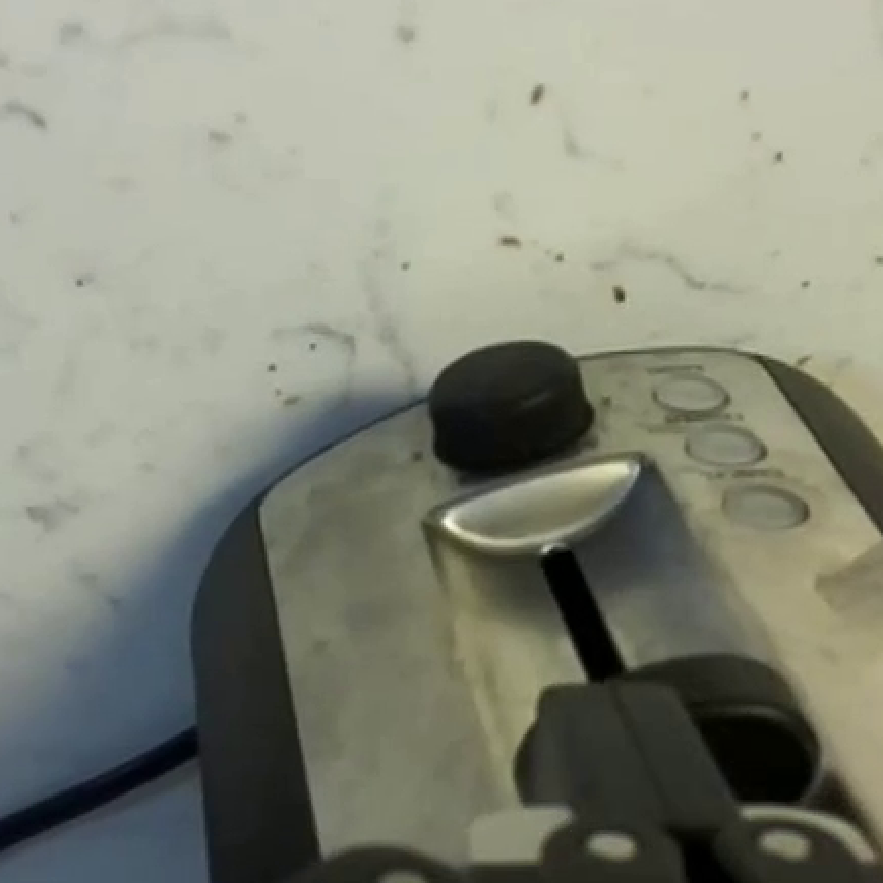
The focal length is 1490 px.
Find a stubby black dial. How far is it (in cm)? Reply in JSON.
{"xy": [509, 403], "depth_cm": 25.9}
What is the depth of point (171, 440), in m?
0.309
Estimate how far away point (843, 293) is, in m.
0.309
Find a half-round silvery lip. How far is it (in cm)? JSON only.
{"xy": [542, 505], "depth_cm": 25.8}
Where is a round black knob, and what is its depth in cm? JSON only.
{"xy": [776, 727], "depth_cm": 18.6}
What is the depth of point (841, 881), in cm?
12.3
